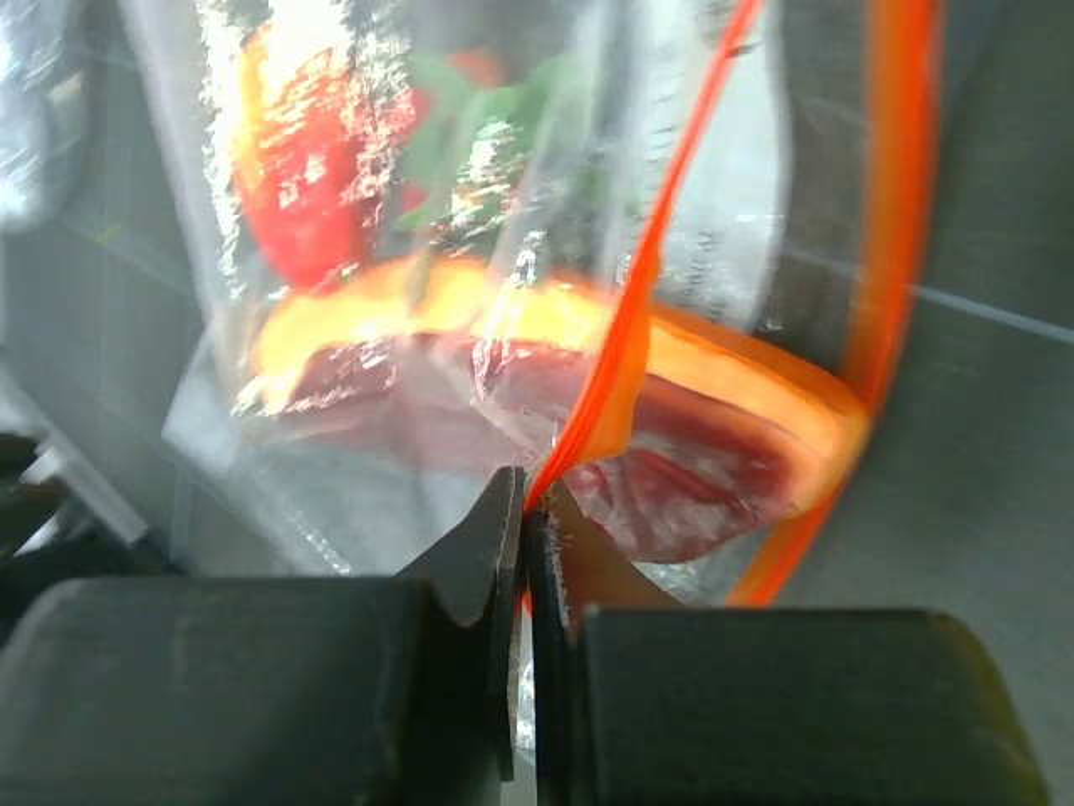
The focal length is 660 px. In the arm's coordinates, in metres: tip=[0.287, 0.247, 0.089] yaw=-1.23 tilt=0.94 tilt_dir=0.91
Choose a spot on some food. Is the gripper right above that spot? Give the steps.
Food: at (747, 432)
Going straight down, the gripper lands at: (617, 453)
Offset right in the image ≈ 0.035 m
Offset up in the image ≈ 0.009 m
Image right, in the arm's axes = (cos(yaw), sin(yaw)) = (cos(-1.23), sin(-1.23)) = (0.334, -0.942)
Image up, in the arm's axes = (-sin(yaw), cos(yaw)) = (0.942, 0.334)
Move = offset right · image right + offset up · image up = 0.035 · (0.334, -0.942) + 0.009 · (0.942, 0.334) = (0.020, -0.030) m
Goal = tip + move = (0.287, 0.247) + (0.020, -0.030) = (0.307, 0.217) m
Distance to move = √(0.020² + (-0.030)²) = 0.036 m
Lined up (within 0.02 m)? 0.036 ≥ 0.02, so no
